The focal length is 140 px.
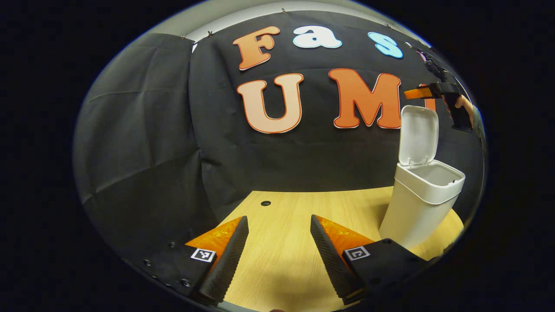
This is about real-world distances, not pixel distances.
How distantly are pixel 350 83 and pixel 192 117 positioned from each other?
693 millimetres

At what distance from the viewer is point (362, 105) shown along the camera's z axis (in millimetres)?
454

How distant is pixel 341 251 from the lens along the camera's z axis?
0.228 feet

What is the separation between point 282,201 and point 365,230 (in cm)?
42.6

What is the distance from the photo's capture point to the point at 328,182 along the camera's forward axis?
2.090 feet

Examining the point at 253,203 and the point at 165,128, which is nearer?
the point at 165,128

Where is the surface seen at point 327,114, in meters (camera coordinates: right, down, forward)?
(0.205, -0.209, 0.517)

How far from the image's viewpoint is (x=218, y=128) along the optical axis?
0.605 metres

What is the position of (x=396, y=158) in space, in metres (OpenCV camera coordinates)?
(0.578, -0.004, 0.485)

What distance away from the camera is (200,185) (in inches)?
22.94

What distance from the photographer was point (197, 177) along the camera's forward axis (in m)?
0.564

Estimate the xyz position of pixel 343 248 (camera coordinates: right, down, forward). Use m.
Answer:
(0.048, 0.074, 0.072)

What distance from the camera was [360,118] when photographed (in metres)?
0.486

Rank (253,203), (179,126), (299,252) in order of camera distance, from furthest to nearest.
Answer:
(253,203) > (179,126) > (299,252)

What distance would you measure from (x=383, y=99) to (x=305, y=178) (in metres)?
0.566

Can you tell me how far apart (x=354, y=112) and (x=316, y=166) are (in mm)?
324

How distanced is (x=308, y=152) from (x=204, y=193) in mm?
551

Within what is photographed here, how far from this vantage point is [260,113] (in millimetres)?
587

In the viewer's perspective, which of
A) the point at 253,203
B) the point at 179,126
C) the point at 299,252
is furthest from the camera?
the point at 253,203

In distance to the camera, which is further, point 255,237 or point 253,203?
point 253,203

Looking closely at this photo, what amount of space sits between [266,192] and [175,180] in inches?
19.28

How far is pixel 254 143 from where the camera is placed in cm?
65.7

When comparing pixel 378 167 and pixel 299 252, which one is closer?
pixel 299 252
